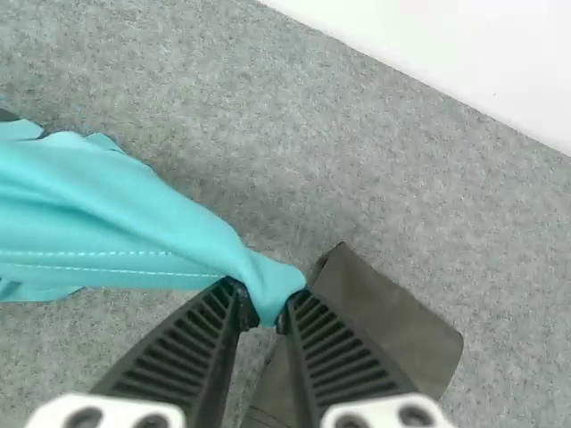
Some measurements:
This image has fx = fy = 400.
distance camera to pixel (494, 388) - 0.410 m
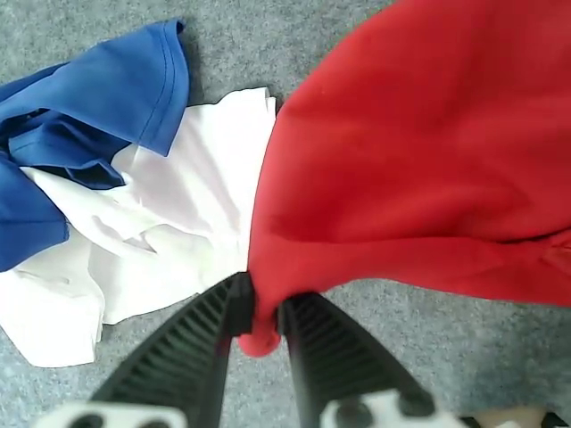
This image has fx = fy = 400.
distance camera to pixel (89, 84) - 0.216 m
